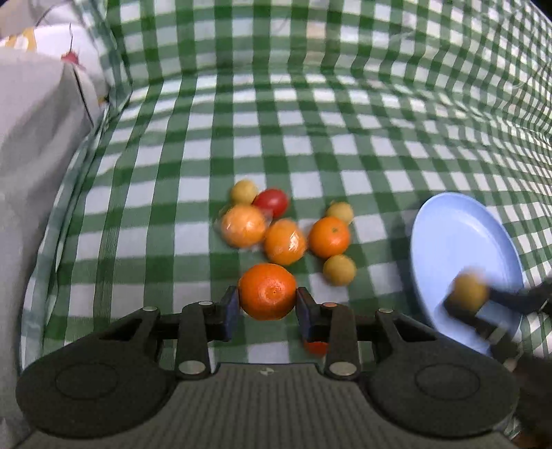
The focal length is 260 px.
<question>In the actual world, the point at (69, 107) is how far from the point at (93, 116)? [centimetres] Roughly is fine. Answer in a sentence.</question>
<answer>The point at (69, 107) and the point at (93, 116) are 6 centimetres apart.</answer>
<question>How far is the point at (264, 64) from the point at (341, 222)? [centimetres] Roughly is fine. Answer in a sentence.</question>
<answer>The point at (341, 222) lies at a distance from the point at (264, 64) of about 32 centimetres.</answer>
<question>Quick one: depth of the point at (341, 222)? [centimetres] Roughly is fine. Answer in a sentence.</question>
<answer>The point at (341, 222) sits 23 centimetres from the camera.</answer>
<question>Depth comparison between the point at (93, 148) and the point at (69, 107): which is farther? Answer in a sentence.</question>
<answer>Comparing the point at (93, 148) with the point at (69, 107), the object at greater depth is the point at (93, 148).</answer>
